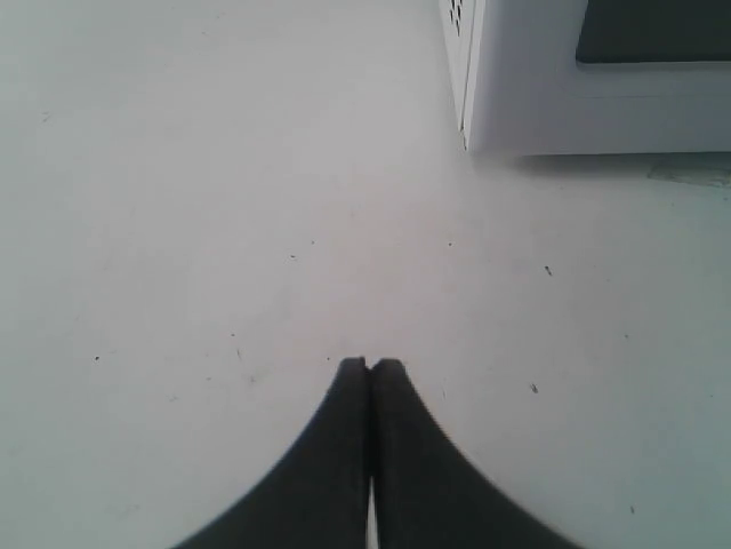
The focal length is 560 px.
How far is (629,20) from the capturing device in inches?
11.38

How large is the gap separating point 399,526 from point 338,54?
0.449 m

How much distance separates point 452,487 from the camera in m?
0.072

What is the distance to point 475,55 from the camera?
300 mm

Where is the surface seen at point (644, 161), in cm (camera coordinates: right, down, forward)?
(17.7, -5.5, 35.6)

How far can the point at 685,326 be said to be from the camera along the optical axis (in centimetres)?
25.8

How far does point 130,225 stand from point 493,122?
0.693 feet

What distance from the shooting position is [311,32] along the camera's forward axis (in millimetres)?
501

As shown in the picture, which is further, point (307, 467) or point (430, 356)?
point (430, 356)

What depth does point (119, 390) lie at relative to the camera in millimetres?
234

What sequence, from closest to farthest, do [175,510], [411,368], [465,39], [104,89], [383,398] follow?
[383,398], [175,510], [411,368], [465,39], [104,89]

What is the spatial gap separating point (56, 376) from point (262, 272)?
9.9 centimetres

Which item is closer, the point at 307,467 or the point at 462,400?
the point at 307,467

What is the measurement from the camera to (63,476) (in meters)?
0.208

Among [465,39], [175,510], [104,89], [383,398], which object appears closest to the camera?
[383,398]

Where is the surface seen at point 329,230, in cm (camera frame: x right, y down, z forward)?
(-1.9, -1.0, 30.8)

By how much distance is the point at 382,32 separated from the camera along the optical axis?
19.66 inches

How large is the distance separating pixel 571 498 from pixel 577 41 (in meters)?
0.216

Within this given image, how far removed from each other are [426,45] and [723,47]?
237 millimetres

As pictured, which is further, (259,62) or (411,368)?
(259,62)

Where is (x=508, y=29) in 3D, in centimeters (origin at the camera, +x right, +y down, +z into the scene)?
(7.2, -10.9, 28.1)

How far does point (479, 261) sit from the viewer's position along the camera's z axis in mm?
290

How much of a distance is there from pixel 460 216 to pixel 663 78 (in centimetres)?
13.2
